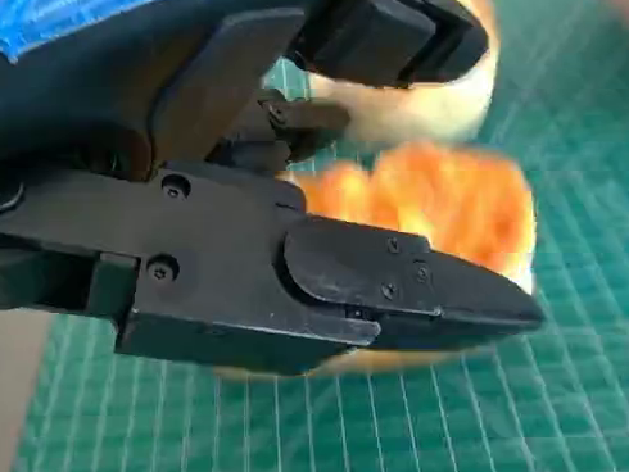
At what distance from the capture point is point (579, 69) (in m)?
0.216

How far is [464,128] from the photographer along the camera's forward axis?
19.8 cm

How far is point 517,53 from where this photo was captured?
231 mm

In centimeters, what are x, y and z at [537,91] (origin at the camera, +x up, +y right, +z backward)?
(6.1, 9.4, -21.4)

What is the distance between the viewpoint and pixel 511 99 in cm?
21.5

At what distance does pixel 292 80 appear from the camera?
0.827 ft

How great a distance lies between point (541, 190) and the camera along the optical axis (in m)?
0.187

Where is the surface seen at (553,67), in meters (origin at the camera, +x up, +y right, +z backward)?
(0.074, 0.105, -0.220)

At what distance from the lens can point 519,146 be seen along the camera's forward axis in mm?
200

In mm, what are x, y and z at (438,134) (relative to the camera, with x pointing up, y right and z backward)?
(39, 48, -194)

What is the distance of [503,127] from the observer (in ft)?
0.682

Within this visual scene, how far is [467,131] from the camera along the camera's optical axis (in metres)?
0.201
